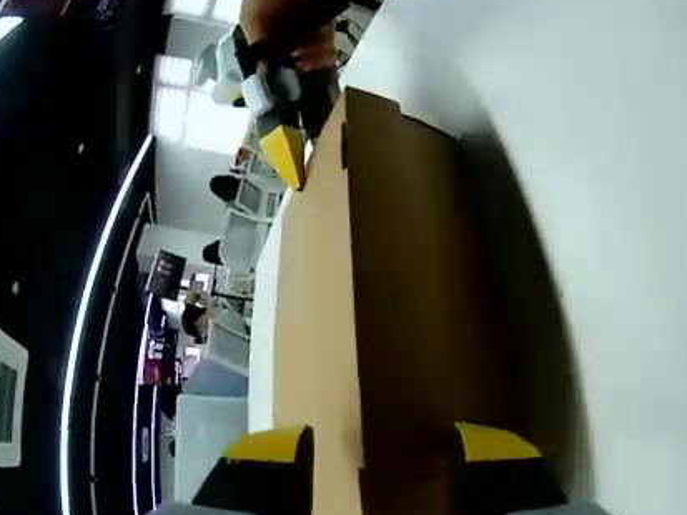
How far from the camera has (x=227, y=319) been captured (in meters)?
2.393

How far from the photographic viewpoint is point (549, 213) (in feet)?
0.521

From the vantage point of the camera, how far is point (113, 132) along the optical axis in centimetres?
365.5

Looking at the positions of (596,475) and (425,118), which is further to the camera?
(425,118)

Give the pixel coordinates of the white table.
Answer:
(681, 206)

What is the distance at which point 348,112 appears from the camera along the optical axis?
20.6cm

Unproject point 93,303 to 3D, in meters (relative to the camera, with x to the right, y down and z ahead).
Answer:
(-3.387, 0.558, 3.836)

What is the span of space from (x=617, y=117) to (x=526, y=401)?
0.150 metres

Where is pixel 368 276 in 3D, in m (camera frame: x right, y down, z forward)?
(0.010, 0.008, 0.145)

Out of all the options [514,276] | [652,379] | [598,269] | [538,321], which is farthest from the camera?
[514,276]

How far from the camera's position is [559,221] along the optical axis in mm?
153

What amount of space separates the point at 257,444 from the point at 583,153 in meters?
0.191

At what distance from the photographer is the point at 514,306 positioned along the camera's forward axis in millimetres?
170

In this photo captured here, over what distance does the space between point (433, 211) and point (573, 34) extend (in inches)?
5.91

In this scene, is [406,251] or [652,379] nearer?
[652,379]

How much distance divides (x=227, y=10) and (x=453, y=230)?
5.075 m

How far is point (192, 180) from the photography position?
5622 millimetres

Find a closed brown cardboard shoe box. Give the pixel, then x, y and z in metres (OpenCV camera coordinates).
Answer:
(390, 338), at (0.018, 0.032, 0.135)

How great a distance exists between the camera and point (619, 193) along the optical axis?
0.120 meters
